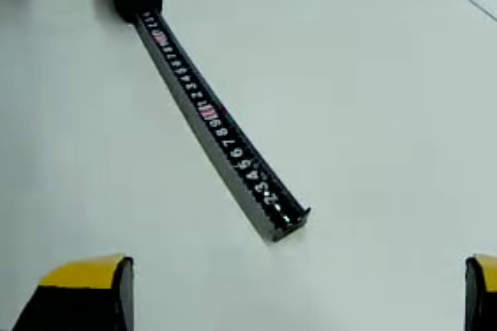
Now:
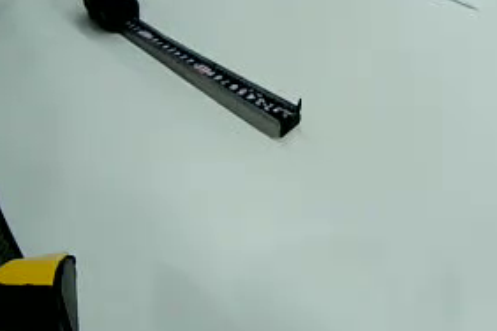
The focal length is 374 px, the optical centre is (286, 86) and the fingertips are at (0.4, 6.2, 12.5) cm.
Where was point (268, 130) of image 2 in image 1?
[262, 229]
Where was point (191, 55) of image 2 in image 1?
[201, 86]
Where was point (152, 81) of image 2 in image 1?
[152, 109]
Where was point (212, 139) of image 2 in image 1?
[193, 219]
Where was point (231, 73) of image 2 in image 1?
[239, 129]
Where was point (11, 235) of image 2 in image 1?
out of view
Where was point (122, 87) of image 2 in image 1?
[114, 108]
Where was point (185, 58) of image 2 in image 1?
[193, 90]
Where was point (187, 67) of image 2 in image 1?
[191, 104]
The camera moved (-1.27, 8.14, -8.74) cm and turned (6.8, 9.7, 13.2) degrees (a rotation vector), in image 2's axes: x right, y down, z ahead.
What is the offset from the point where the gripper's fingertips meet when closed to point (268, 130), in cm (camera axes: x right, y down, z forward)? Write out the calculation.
Match in image 1: (262, 229)
Lens distortion: small
With the camera's turn undone = (262, 229) rotated by (-6.8, -9.7, -13.2) degrees = (236, 295)
Parallax in y = 295 - 130 = 165 px
Pixels from centre = 295 - 86 = 209 px
Depth = (focal length * move down - pixels from centre * move ahead) / parallax = (374 * 8.14 - 209 * (-8.74)) / 165 = (3044.36 - (-1826.66)) / 165 = 4871.02 / 165 = 29.5 cm
Right of the camera = (x - centre x) * depth / focal length = (268 - 286) * 29.5 / 374 = -1.4 cm
Down from the camera = (y - centre y) * depth / focal length = (130 - 86) * 29.5 / 374 = 3.5 cm
From the fingertips = (right, down, depth) - fingertips = (-1.4, 3.5, 29.5) - (0.4, 6.2, 12.5) = (-1.8, -2.7, 17.0) cm
Between the fingers? no
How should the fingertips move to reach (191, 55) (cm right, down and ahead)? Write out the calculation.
Match in image 1: (201, 86)
Lens distortion: small
With the camera's turn undone = (201, 86) rotated by (-6.8, -9.7, -13.2) degrees = (138, 160)
Parallax in y = 160 - 55 = 105 px
Pixels from centre = 160 - 86 = 74 px
Depth = (focal length * move down - pixels from centre * move ahead) / parallax = (374 * 8.14 - 74 * (-8.74)) / 105 = (3044.36 - (-646.76)) / 105 = 3691.12 / 105 = 35.2 cm
Right of the camera ≈ -9.2 cm
Down from the camera ≈ -3.0 cm
From the fingertips = (right, down, depth) - fingertips = (-9.2, -3.0, 35.2) - (0.4, 6.2, 12.5) = (-9.6, -9.2, 22.7) cm
Between the fingers? no
